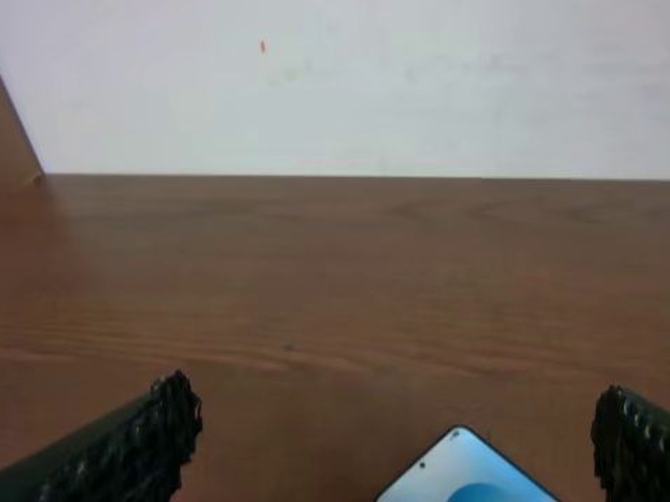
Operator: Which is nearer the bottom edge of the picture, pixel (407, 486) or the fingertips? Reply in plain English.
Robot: Pixel (407, 486) is nearer the bottom of the picture than the fingertips.
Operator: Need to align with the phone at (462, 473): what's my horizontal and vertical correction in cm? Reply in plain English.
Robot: 3.7 cm to the right and 14.4 cm down.
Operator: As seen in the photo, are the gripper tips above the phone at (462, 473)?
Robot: Yes.
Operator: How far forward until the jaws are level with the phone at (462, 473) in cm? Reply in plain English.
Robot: It's 9.7 cm.
